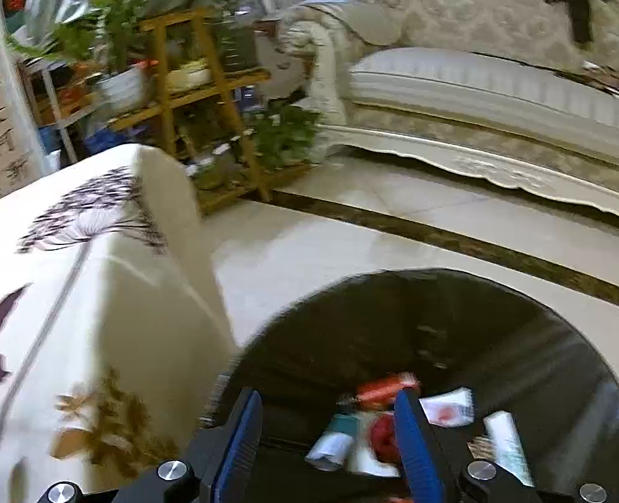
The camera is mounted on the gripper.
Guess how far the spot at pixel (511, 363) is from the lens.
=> 0.248 m
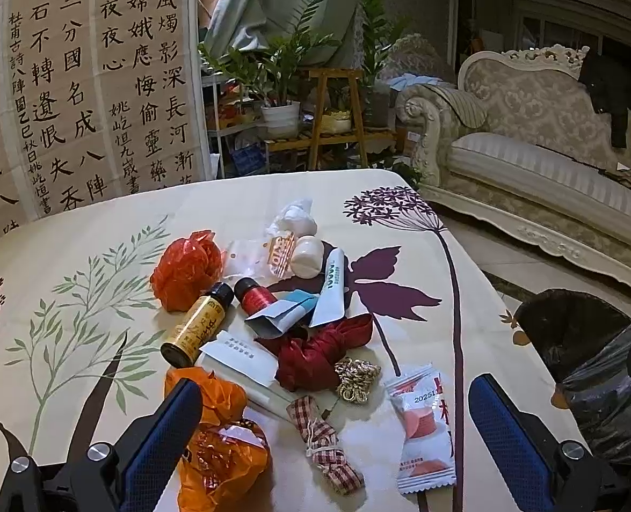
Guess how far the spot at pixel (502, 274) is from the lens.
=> 1.278 m
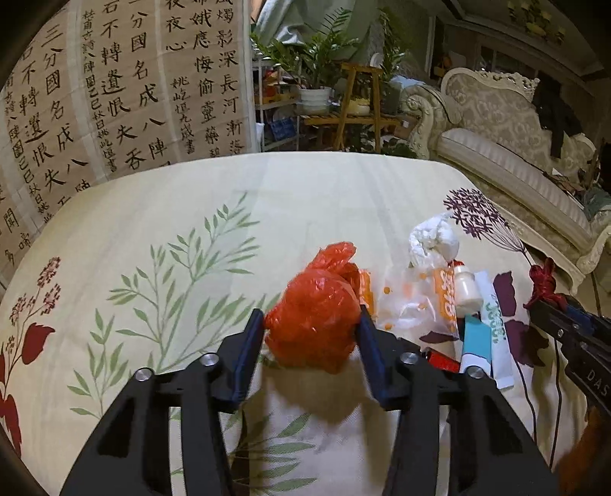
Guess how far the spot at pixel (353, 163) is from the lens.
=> 0.292 m
